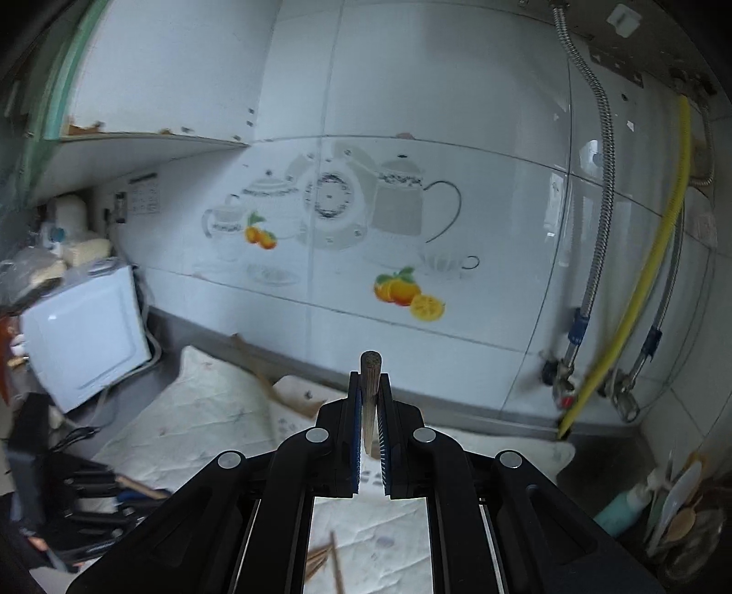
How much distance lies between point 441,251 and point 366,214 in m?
0.108

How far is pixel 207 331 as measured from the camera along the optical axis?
0.523m

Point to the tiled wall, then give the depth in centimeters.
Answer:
[411, 114], 28.7 centimeters

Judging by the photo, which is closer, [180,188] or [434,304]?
[434,304]

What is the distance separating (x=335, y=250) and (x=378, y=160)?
13.7 cm

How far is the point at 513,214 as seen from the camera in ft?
0.967

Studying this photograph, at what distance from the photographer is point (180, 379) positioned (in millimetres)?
516

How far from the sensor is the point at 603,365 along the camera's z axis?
29.2cm

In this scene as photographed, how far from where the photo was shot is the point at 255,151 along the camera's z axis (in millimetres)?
362

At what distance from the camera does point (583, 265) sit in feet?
0.924

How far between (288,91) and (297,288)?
0.312m

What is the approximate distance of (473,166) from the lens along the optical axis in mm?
290

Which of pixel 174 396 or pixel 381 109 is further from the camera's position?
pixel 174 396

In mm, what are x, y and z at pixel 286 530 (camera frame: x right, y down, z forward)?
(-15, 43, 41)

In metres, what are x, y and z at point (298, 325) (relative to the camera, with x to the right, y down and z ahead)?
(-0.107, 0.024, 0.449)

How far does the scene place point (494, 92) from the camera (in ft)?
0.796

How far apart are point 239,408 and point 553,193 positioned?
614 mm

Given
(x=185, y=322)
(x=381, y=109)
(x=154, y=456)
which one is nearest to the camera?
(x=381, y=109)
